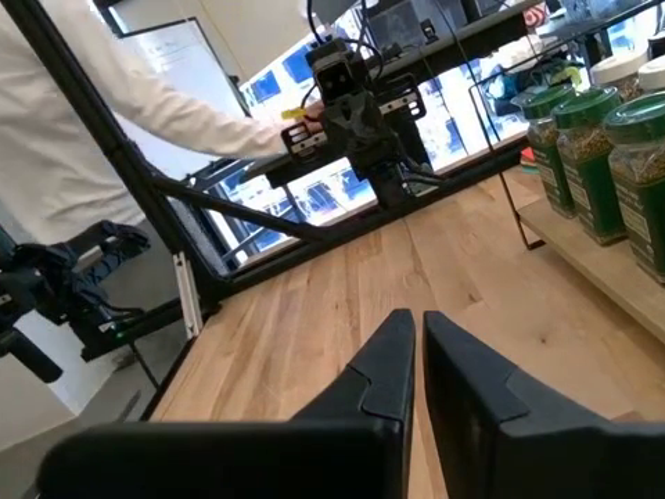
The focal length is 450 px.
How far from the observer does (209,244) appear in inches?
32.57

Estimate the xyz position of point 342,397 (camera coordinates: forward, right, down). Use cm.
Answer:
(6.5, 0.2, 2.1)

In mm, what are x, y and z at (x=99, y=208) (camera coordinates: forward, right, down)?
(830, -408, -72)

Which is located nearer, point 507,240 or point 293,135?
point 507,240

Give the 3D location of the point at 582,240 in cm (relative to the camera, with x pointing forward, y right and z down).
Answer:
(34.2, 20.1, -0.7)

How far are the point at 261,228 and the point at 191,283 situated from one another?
0.161 m

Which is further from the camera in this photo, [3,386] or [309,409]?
[3,386]

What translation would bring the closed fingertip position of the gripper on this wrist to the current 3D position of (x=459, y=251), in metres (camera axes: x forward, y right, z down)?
(0.421, 0.132, -0.016)

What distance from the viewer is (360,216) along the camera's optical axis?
0.771 metres

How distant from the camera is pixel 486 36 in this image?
97.7 cm

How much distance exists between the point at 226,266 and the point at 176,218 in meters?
0.133

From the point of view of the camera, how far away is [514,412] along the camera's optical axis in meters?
0.057

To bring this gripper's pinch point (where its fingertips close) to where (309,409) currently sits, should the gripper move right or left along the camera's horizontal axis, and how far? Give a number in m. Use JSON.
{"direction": "left", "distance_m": 0.024}

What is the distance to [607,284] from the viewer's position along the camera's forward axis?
0.282m

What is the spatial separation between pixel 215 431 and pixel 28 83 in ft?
2.894

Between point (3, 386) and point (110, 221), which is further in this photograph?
point (3, 386)

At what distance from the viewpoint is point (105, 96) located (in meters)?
0.719

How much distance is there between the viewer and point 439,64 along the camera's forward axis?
3.279 feet

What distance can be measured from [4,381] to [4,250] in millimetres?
2321

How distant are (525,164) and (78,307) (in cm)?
81.0

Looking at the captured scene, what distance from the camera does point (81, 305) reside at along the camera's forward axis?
0.847 meters

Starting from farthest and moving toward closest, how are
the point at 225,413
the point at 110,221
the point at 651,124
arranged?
1. the point at 110,221
2. the point at 225,413
3. the point at 651,124

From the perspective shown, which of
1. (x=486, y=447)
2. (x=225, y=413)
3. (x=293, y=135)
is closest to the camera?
(x=486, y=447)

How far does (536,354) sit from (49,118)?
801 millimetres

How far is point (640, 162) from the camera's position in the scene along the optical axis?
22.8cm

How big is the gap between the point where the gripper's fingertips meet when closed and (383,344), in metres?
0.026

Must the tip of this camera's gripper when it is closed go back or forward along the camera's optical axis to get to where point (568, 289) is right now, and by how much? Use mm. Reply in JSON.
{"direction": "forward", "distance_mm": 259}
